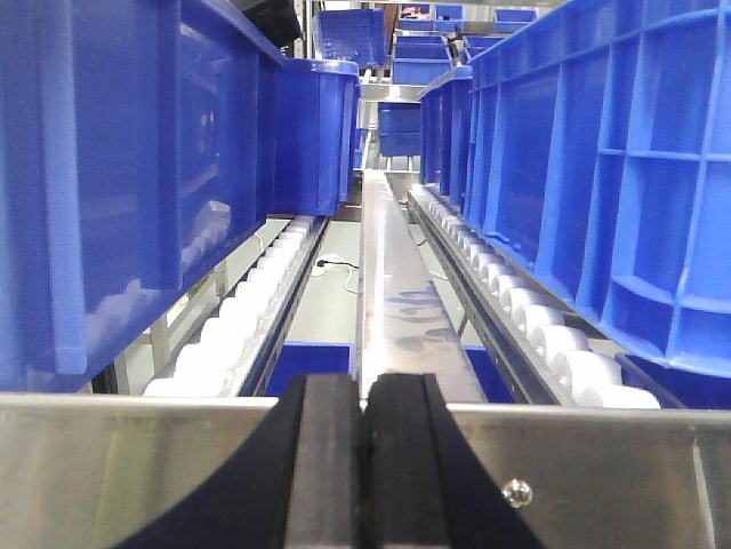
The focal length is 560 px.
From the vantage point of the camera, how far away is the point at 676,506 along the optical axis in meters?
0.15

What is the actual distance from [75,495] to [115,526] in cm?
1.4

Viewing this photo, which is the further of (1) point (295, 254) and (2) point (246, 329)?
(1) point (295, 254)

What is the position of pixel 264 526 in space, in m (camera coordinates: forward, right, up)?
(0.064, -0.010, -0.031)

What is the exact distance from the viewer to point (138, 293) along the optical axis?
0.855 feet

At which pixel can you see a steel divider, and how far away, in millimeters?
[394,297], 361 millimeters

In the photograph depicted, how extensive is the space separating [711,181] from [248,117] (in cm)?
34.1

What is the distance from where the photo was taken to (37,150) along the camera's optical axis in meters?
0.18

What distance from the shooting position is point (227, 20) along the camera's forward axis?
1.160 feet

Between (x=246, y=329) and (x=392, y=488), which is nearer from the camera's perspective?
(x=392, y=488)

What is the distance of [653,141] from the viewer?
0.23 metres

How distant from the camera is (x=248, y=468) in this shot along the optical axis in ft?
0.25

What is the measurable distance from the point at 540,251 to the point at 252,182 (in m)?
0.26

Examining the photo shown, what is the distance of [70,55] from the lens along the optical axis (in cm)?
17.4

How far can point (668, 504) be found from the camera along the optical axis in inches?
5.97

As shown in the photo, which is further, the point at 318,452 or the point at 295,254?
the point at 295,254

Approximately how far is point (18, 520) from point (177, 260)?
6.10 inches

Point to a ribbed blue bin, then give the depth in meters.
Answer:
[617, 172], 0.254 meters

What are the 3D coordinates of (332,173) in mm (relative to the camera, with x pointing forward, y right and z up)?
(632, -22, 86)
